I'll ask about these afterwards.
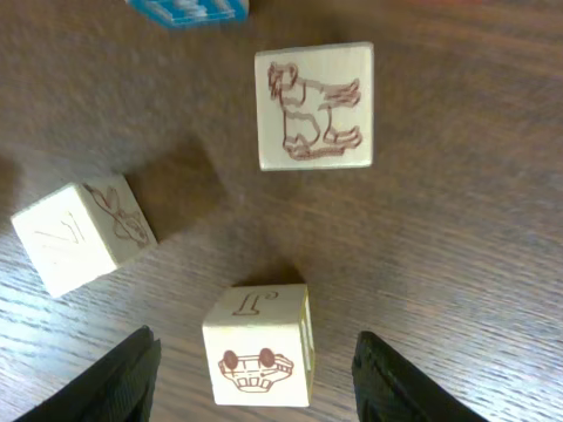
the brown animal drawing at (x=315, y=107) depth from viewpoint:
0.100 metres
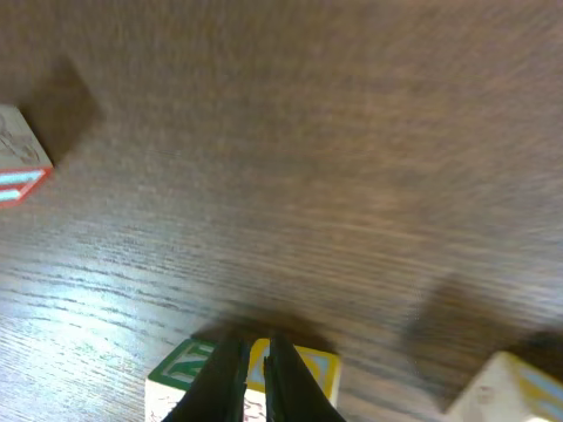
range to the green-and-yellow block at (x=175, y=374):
0.126 metres
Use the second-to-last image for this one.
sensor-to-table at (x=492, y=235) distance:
0.129 metres
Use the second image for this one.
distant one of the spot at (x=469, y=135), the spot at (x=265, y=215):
The spot at (x=265, y=215)
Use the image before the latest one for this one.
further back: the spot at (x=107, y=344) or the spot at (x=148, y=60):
The spot at (x=107, y=344)
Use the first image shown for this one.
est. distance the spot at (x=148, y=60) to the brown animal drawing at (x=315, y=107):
0.072 metres
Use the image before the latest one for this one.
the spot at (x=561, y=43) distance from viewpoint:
0.117 metres
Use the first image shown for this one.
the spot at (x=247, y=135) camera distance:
0.134 metres
